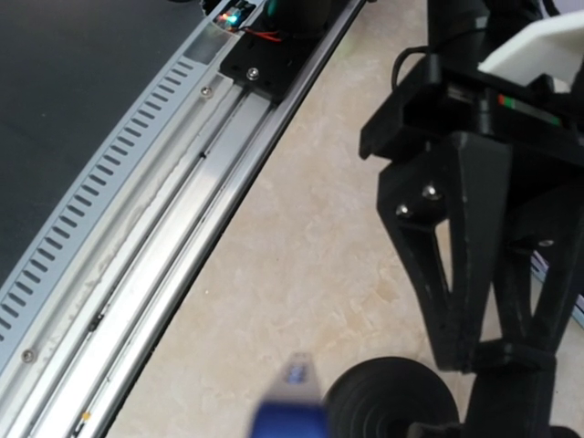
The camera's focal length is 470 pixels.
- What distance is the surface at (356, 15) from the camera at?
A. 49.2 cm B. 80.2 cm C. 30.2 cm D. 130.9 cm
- A. 49.2 cm
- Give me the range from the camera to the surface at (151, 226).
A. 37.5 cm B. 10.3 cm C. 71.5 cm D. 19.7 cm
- A. 37.5 cm
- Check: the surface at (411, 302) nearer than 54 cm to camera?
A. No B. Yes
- B. Yes
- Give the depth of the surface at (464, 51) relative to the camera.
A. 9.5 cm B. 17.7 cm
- B. 17.7 cm
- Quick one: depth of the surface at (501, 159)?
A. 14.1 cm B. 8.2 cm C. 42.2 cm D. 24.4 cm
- A. 14.1 cm
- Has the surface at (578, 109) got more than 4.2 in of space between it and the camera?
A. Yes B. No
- A. Yes
